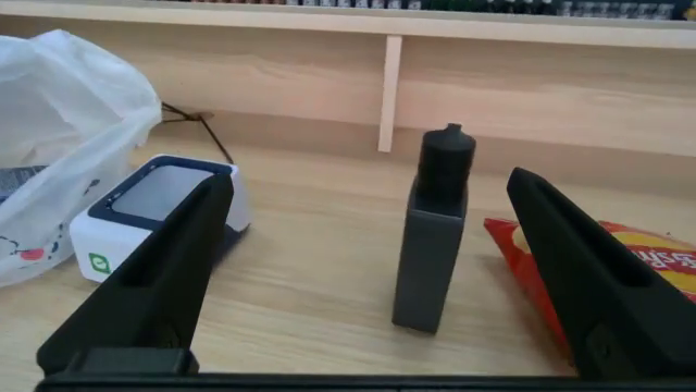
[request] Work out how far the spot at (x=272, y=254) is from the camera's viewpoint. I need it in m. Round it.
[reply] 0.33 metres
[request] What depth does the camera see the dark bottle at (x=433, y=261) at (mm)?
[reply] 216 millimetres
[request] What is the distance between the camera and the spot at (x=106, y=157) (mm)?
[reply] 303 millimetres
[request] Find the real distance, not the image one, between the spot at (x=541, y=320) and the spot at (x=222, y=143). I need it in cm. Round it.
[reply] 47 centimetres
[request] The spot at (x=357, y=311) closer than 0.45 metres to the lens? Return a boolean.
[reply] true
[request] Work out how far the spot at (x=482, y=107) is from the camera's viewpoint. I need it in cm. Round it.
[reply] 54 centimetres
